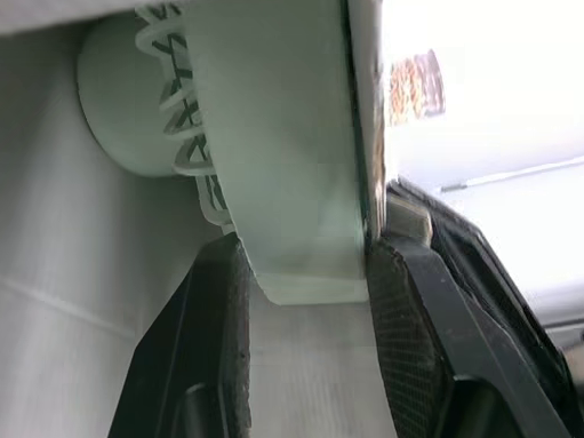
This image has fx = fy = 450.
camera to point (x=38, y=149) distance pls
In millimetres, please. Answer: Point (x=38, y=149) sits about 111 mm away.
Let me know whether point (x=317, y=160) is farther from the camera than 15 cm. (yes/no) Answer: No
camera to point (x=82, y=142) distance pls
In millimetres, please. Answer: It's about 130 mm away.
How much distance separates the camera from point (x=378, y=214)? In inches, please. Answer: It's about 3.2 in away.
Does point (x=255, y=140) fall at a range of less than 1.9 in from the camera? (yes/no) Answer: No
